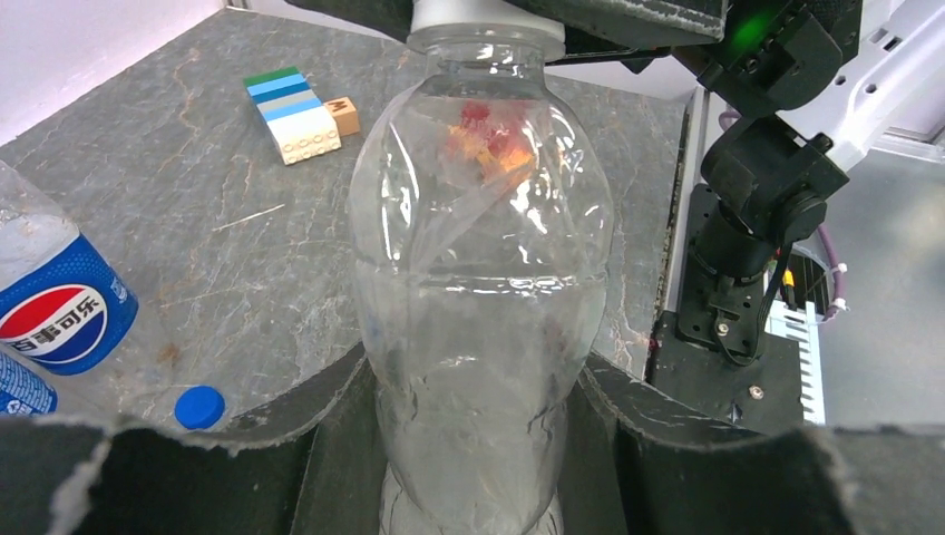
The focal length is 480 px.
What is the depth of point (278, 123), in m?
0.51
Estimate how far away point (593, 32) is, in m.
0.10
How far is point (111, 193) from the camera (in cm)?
48.1
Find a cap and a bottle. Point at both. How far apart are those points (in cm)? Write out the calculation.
Cap: pixel (202, 406), depth ≈ 34.0 cm
Bottle: pixel (480, 206), depth ≈ 8.4 cm
Offset across the image ≈ 22.5 cm
Depth offset = 34.0 - 8.4 = 25.6 cm
Total distance = √(offset across the image² + depth offset²) = √(22.5² + 25.6²) = 34.1 cm
